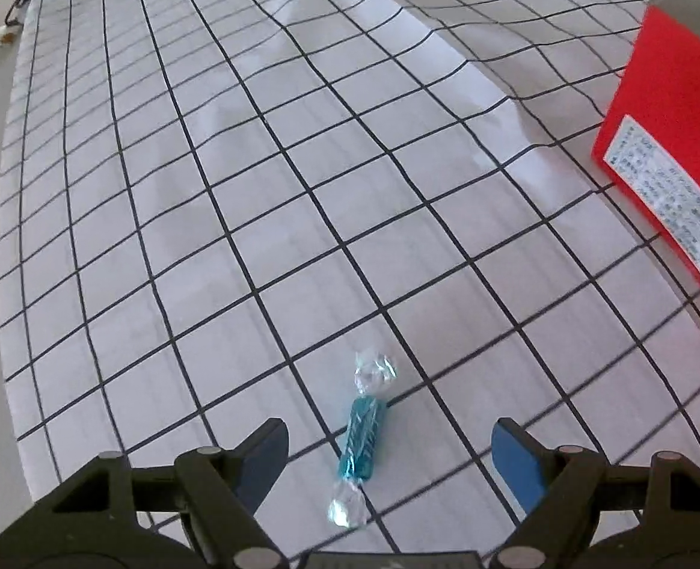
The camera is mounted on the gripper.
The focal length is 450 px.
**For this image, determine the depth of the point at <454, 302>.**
19.6 centimetres.

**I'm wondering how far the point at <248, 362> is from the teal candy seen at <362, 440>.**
6.3 centimetres.

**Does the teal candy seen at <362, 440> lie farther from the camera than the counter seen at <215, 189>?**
No.

